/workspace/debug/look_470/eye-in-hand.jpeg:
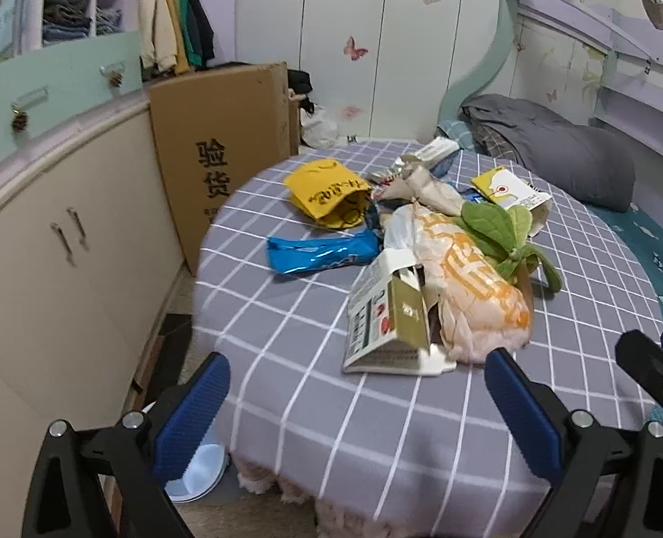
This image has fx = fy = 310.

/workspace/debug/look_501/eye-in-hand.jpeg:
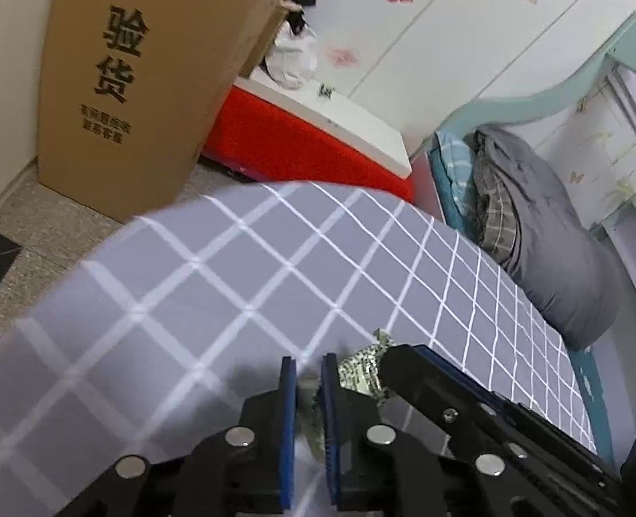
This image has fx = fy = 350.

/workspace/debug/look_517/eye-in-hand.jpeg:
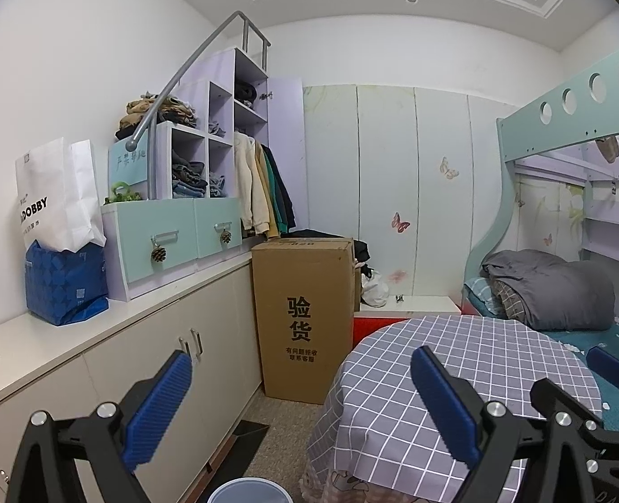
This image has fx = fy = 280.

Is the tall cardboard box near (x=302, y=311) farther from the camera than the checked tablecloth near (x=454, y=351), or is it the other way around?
The tall cardboard box

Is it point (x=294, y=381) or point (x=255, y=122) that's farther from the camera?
Point (x=255, y=122)

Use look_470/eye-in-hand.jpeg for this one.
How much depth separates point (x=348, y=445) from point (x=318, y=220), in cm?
15.0 centimeters

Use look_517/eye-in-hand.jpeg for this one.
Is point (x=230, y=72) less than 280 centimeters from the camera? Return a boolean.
True

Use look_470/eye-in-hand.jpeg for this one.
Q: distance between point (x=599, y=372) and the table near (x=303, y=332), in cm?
23.7 centimeters

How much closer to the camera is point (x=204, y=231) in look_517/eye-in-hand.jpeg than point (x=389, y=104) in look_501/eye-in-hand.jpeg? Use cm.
26.2 centimeters

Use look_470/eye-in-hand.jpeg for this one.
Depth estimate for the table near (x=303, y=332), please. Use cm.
21.2 centimeters

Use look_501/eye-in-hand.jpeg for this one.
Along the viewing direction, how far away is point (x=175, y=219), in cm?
16.2 centimeters

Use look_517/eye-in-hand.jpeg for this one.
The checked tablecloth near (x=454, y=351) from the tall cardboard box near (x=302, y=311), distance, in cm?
80.2 centimeters

